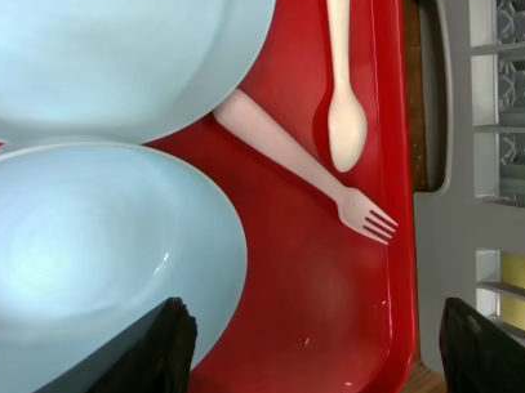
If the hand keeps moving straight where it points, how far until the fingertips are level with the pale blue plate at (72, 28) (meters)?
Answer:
0.115 m
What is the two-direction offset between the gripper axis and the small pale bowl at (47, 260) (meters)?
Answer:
left 0.115 m, then down 0.040 m
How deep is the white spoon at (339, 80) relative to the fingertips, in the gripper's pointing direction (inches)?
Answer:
7.6 in
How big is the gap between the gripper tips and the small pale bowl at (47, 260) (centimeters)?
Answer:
14.2 cm
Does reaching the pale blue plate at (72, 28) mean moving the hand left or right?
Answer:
left
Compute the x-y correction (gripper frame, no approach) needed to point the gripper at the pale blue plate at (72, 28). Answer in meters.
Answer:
left 0.104 m, then up 0.049 m
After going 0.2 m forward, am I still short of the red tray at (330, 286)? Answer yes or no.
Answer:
no
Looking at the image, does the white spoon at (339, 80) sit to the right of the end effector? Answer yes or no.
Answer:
yes
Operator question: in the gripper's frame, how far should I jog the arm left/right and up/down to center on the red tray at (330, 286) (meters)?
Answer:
right 0.009 m, then down 0.123 m
